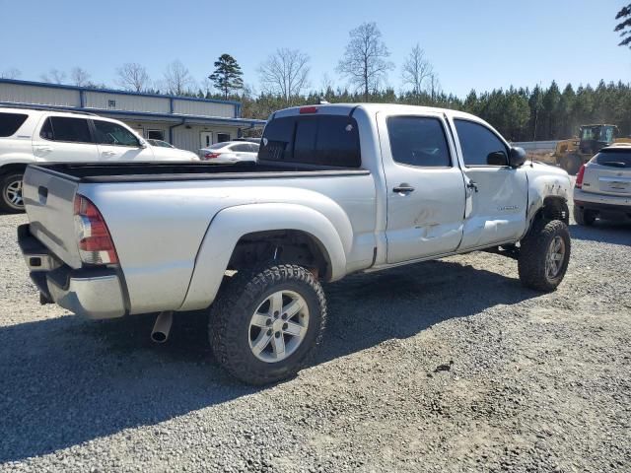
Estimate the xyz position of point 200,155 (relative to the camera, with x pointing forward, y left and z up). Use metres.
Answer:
(19.25, 4.56, 3.23)

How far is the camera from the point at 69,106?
84.8 ft

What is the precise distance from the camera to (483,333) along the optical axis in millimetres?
4371

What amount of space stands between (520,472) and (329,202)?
202 cm

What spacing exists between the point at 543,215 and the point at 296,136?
3.28 meters

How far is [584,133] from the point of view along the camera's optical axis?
29.9 meters

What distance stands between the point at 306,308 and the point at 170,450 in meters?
1.27

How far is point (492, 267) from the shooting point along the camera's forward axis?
6.81 m

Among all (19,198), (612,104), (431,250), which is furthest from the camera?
(612,104)

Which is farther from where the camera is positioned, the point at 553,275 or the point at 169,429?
the point at 553,275

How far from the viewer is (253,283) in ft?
10.4

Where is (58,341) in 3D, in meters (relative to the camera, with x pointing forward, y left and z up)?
(3.94, 2.08, -0.85)

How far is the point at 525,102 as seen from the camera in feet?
234

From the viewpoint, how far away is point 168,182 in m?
2.86

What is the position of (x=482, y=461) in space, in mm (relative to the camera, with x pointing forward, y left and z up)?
(2654, -914, -1232)

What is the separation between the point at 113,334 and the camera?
13.4ft

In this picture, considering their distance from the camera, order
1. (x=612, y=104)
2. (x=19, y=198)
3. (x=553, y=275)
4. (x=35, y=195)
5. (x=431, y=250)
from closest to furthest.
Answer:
(x=35, y=195)
(x=431, y=250)
(x=553, y=275)
(x=19, y=198)
(x=612, y=104)

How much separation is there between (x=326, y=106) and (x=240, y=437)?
9.49 feet

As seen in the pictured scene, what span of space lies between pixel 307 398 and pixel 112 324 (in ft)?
6.71

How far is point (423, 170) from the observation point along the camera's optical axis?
4238mm

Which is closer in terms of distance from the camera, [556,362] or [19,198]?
[556,362]

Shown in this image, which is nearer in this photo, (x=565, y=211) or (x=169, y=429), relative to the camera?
(x=169, y=429)

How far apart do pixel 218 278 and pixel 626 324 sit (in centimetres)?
409
